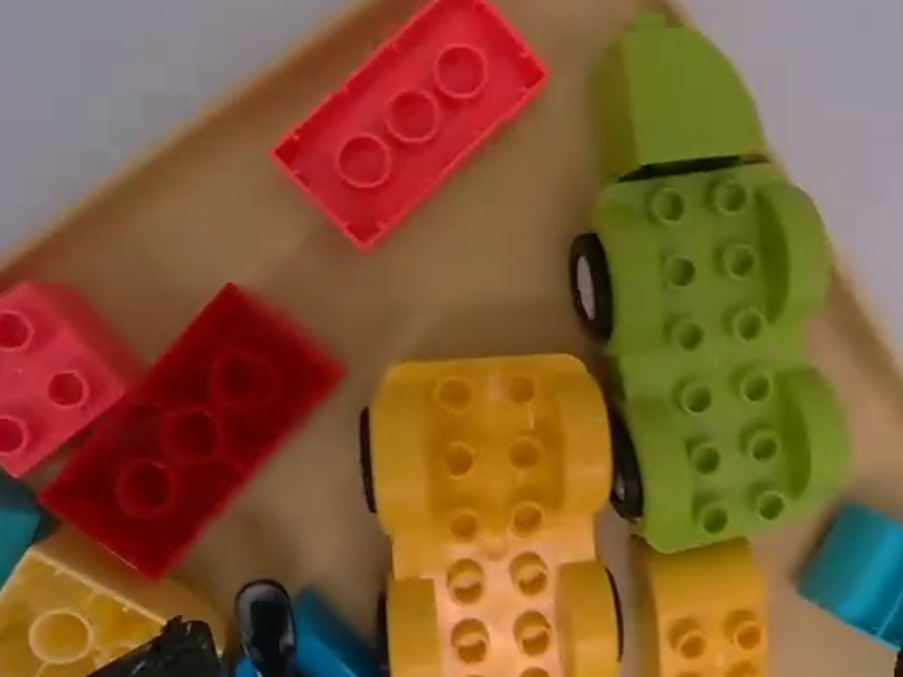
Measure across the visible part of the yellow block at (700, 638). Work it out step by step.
Actual span ≈ 3.5 cm
Edge pixels: (640, 642), (766, 635)
Apparent span = √((766 - 640)² + (642 - 635)²) = 126 px
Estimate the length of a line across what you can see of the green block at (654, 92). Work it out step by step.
Actual span ≈ 3.6 cm
Edge pixels: (596, 101), (740, 79)
Apparent span = √((740 - 596)² + (101 - 79)²) = 146 px
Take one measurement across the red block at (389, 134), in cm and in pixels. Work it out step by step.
Actual span ≈ 6.4 cm
Edge pixels: (316, 204), (508, 24)
Apparent span = √((508 - 316)² + (204 - 24)²) = 263 px
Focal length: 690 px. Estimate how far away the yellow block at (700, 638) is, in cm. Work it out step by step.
Distance = focal length × actual span / apparent span = 690 × 3.5 / 126 = 19.2 cm
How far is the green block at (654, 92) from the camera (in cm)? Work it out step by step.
Distance = focal length × actual span / apparent span = 690 × 3.6 / 146 = 17.0 cm
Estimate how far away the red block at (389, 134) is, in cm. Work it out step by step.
Distance = focal length × actual span / apparent span = 690 × 6.4 / 263 = 16.8 cm
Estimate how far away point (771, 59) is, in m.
0.195
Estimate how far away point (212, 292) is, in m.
0.177
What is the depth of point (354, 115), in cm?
16.7
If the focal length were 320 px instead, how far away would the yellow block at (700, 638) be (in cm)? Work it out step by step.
Distance = focal length × actual span / apparent span = 320 × 3.5 / 126 = 8.9 cm
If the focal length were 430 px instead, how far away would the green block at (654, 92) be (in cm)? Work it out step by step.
Distance = focal length × actual span / apparent span = 430 × 3.6 / 146 = 10.6 cm
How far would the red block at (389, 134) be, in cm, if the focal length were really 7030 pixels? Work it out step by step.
Distance = focal length × actual span / apparent span = 7030 × 6.4 / 263 = 171.1 cm
